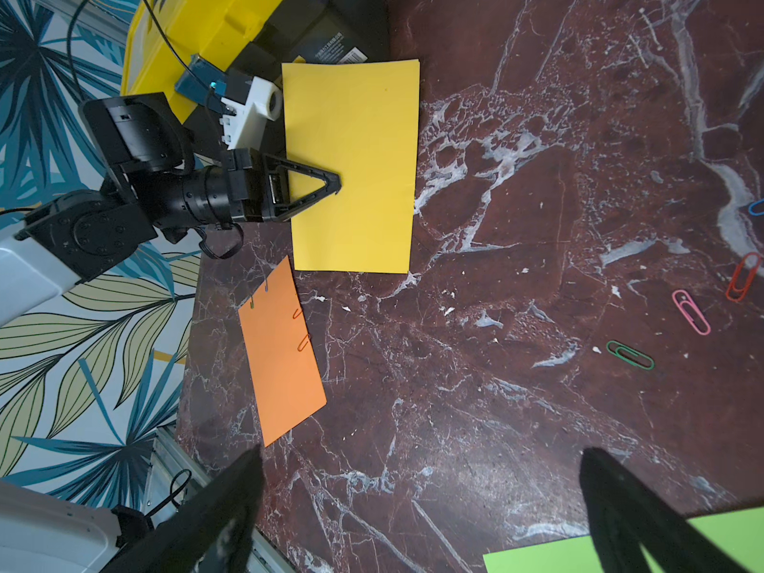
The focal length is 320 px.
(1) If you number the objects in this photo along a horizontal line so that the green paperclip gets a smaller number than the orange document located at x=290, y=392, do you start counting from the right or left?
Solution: right
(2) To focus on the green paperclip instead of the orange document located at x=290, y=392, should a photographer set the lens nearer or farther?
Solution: nearer
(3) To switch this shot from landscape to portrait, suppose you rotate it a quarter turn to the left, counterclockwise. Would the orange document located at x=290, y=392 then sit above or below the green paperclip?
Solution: below
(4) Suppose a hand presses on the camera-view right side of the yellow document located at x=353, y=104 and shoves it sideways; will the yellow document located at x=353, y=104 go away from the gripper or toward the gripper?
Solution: away from the gripper
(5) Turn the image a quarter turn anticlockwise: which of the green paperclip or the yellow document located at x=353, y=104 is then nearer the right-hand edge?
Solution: the green paperclip
